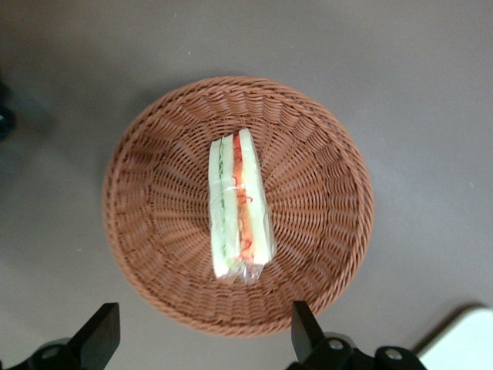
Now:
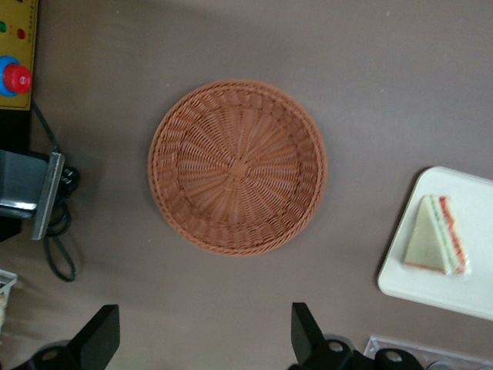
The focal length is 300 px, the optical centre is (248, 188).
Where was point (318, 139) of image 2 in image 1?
[368, 219]
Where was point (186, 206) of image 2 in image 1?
[146, 227]
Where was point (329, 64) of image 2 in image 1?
[419, 121]
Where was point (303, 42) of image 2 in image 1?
[400, 76]
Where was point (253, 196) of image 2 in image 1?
hidden
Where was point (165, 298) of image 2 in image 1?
[71, 330]
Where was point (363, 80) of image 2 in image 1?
[454, 162]
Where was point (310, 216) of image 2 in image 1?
hidden
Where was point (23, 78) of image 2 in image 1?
out of view
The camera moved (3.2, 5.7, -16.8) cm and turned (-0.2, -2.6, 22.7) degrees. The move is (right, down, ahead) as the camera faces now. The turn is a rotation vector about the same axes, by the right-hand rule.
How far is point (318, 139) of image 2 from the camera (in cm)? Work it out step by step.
Same point in image 1: (368, 219)
Lens distortion: small
Corrected for the turn = (368, 219) rotated by (0.2, 2.6, -22.7) degrees = (386, 166)
Parallax in x = 386 - 318 = 68 px
Pixels from centre = 386 - 248 = 138 px
Depth = (focal length × move right - pixels from centre × move ahead) / parallax = (300 × 3.2 - 138 × (-16.8)) / 68 = (960 - (-2318.4)) / 68 = 3278.4 / 68 = 48.2 cm
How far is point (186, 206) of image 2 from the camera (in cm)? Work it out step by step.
Same point in image 1: (146, 227)
Lens distortion: small
Corrected for the turn = (146, 227) rotated by (0.2, 2.6, -22.7) degrees = (183, 259)
Parallax in y = 259 - 206 = 53 px
Pixels from centre = 259 - 188 = 71 px
Depth = (focal length × move down - pixels from centre × move ahead) / parallax = (300 × 5.7 - 71 × (-16.8)) / 53 = (1710 - (-1192.8)) / 53 = 2902.8 / 53 = 54.8 cm
